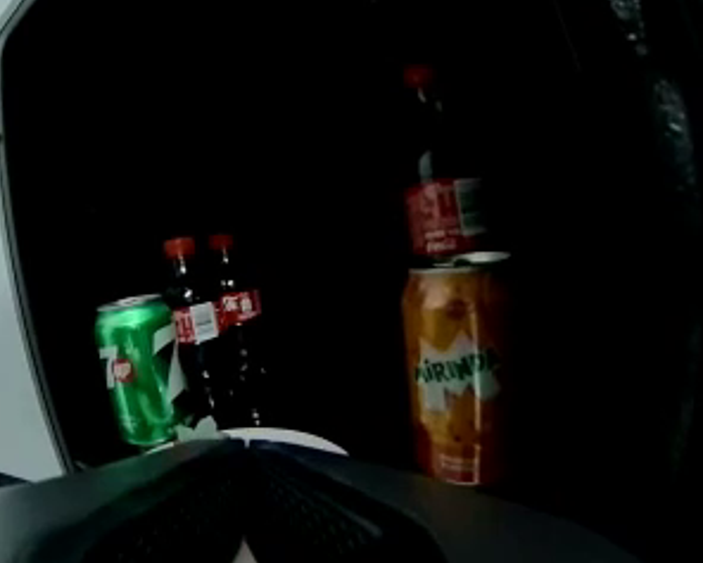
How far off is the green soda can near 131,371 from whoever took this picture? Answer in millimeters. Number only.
226
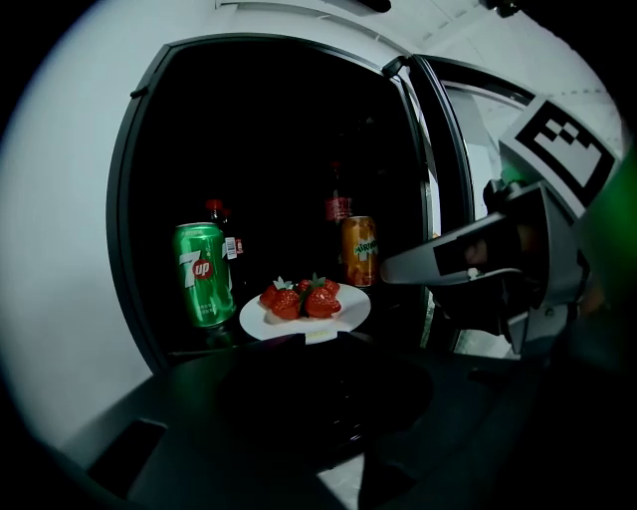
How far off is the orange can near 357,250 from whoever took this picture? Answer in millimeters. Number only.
236
